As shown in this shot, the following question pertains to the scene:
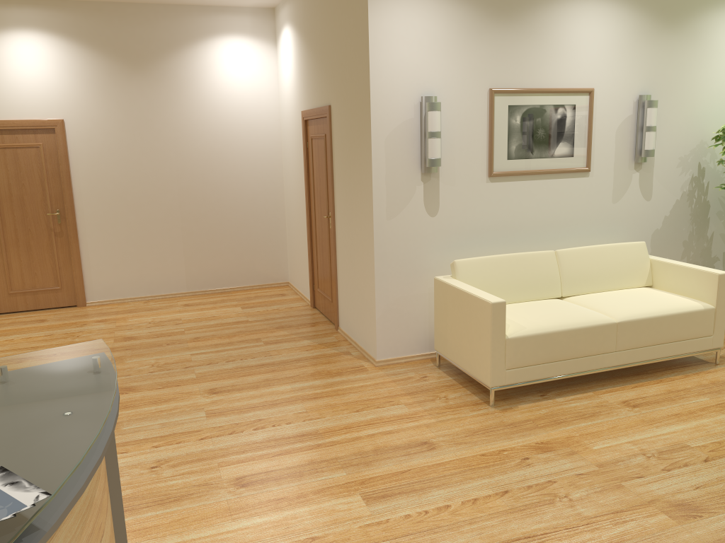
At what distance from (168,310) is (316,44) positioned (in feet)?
10.8

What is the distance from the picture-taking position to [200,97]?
23.9ft

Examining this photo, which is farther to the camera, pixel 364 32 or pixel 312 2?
pixel 312 2

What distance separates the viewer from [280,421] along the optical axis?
163 inches

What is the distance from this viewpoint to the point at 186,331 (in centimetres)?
621

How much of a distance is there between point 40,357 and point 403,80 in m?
3.46

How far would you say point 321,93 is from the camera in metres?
5.87

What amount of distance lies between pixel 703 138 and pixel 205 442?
508 cm

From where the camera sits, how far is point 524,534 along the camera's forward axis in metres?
2.91

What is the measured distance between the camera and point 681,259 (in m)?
5.98

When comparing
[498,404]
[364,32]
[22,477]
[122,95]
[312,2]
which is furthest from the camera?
[122,95]

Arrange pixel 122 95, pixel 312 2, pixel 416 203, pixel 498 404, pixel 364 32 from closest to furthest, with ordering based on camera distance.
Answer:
pixel 498 404 → pixel 364 32 → pixel 416 203 → pixel 312 2 → pixel 122 95

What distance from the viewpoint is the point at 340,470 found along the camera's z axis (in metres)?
3.51

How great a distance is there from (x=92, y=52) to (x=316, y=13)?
274 centimetres

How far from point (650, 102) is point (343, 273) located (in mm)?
3035

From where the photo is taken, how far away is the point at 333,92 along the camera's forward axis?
553 centimetres

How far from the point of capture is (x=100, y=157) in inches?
278

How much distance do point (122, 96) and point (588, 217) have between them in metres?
5.12

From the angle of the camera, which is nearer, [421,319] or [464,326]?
[464,326]

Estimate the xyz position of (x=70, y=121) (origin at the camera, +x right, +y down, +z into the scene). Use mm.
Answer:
(-3208, -1645, 6896)

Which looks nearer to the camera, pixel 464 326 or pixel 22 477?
pixel 22 477

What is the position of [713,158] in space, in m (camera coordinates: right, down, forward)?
(3.28, -1.06, 5.88)

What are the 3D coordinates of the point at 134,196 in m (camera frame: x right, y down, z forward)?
(-2.63, -0.86, 7.26)
